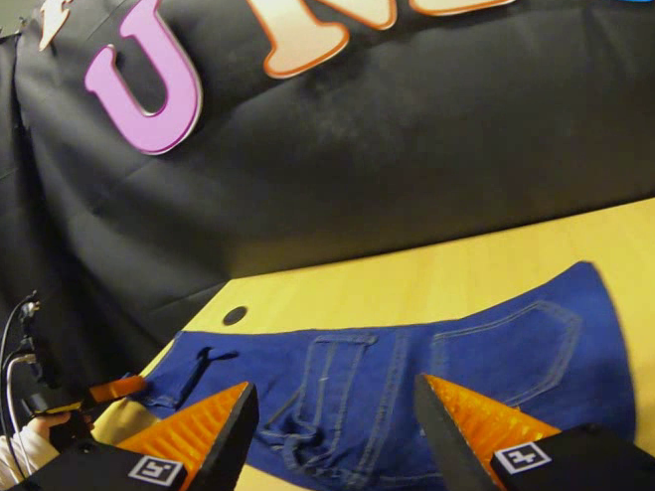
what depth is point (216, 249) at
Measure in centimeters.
Roughly 66.3 cm.
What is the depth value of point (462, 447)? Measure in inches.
Approximately 3.2 in.
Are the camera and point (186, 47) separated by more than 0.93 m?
No
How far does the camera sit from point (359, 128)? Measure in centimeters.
Roughly 41.2 cm from the viewpoint.
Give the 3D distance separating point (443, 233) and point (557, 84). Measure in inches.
Somewhere around 12.3 in.
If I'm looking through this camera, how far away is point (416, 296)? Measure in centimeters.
About 47.1 cm.
